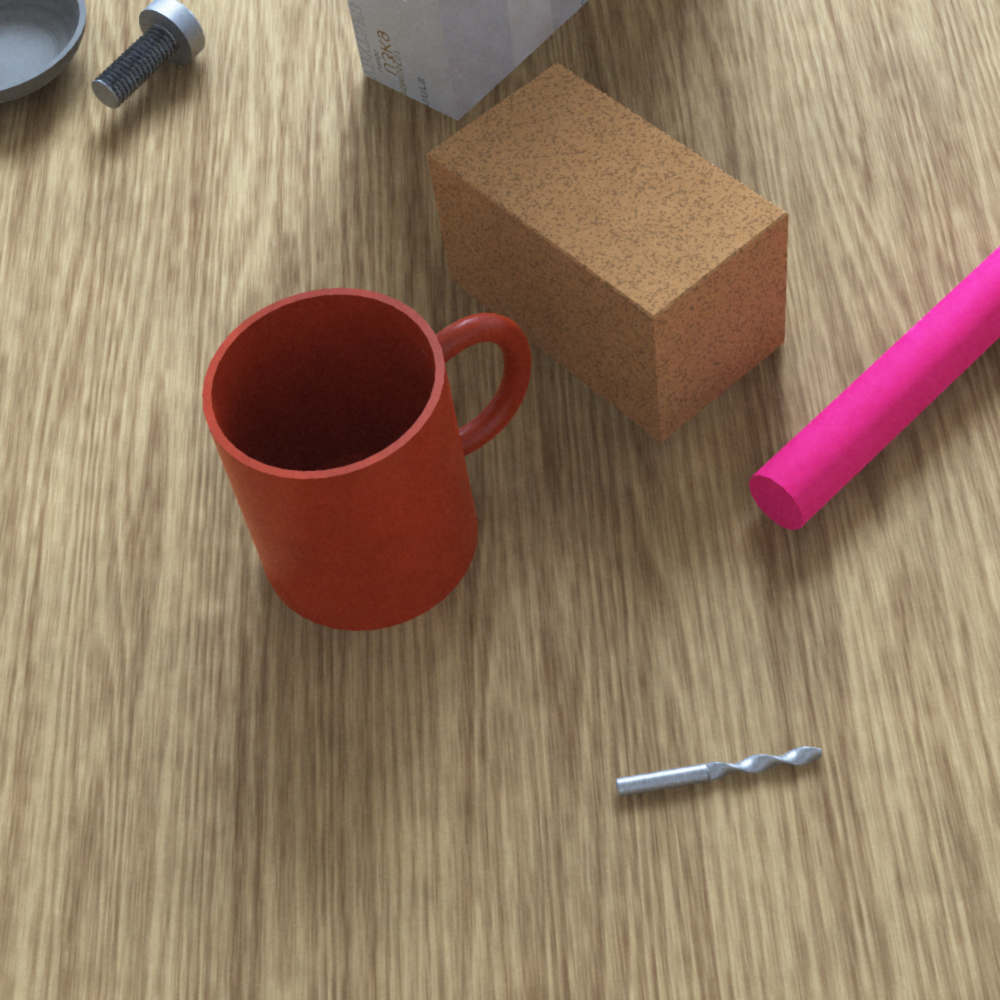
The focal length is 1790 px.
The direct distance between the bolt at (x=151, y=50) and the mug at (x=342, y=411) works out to 24.4 cm.
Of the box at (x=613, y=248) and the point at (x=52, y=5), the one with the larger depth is the point at (x=52, y=5).
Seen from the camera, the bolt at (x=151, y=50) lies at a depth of 80.4 cm.
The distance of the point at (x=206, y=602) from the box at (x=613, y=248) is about 19.4 cm.
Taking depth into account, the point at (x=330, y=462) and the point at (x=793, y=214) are 21.7 cm apart.
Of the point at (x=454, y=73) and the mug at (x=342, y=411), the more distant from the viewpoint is the point at (x=454, y=73).
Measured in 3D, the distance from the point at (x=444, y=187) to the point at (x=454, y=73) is 10.7 cm.
